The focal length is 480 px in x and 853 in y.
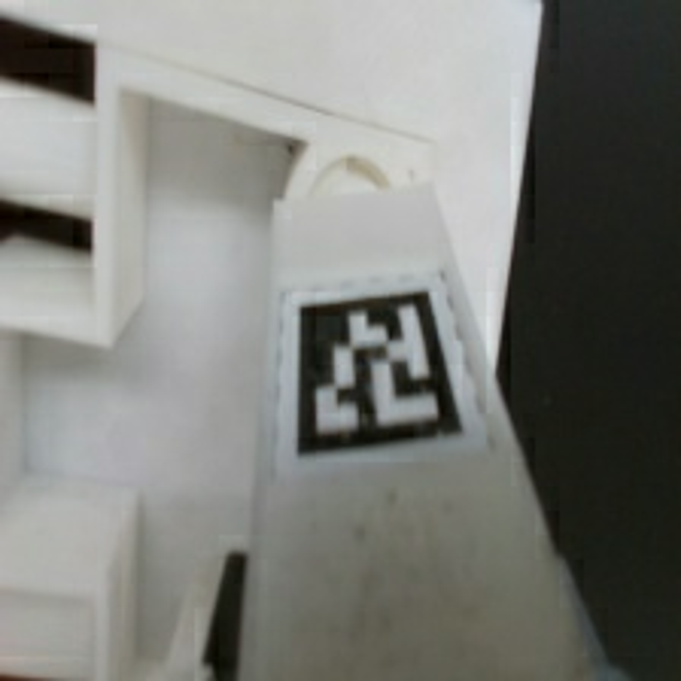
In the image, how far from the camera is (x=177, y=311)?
5.24 inches

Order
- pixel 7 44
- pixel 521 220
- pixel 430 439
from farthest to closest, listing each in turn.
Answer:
pixel 521 220, pixel 7 44, pixel 430 439

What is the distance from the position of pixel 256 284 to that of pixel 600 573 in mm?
129

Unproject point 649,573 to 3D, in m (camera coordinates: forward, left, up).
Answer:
(0.168, -0.106, -0.047)

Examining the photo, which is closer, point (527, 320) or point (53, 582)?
point (53, 582)

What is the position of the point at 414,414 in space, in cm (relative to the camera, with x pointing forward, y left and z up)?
(6.5, -1.0, -0.6)

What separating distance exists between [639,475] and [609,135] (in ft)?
0.218

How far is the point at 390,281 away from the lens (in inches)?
3.22

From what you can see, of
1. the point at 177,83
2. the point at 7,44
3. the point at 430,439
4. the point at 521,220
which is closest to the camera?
the point at 430,439

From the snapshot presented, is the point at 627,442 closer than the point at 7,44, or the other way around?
the point at 7,44

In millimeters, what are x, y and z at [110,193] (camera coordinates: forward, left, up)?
(102, 50, 17)

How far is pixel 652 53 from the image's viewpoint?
139mm

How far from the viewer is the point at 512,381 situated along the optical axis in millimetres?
151

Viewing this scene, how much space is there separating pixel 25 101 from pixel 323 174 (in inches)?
2.64

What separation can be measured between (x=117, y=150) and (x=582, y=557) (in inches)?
6.17

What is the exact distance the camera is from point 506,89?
0.106 metres

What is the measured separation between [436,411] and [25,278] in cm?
9.9

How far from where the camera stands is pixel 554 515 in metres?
0.160

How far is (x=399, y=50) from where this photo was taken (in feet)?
0.336

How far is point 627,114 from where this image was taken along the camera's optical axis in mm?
141

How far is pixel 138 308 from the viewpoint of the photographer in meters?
0.132

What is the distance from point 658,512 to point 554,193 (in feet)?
0.251

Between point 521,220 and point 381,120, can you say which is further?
point 521,220
